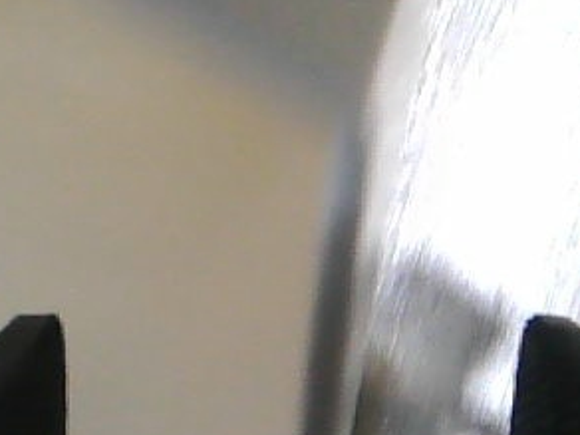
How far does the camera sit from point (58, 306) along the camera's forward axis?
13.05 inches

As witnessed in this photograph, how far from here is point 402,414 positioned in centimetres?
53.6

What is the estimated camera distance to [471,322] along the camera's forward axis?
51.7 cm

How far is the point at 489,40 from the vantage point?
54.3 cm

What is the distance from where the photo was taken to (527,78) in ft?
1.794

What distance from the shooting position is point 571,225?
575 mm

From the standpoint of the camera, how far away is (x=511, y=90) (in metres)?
0.551

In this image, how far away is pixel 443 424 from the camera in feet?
1.966
